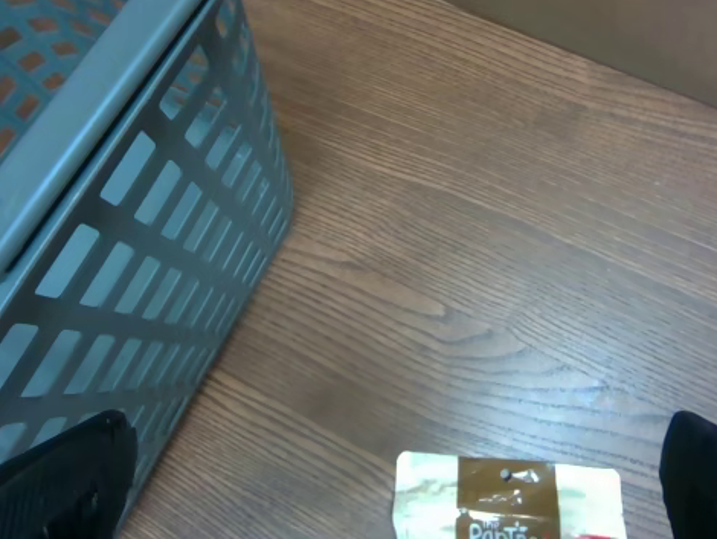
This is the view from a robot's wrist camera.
[request] Is the grey basket located at (133, 219) still farther away than 0.074 m along the line the tool tip is pointing?
[reply] yep
[request] In tool terms, how much left/right and up/down until the tool tip points at the grey basket located at (133, 219)?
[reply] left by 0.094 m; up by 0.008 m
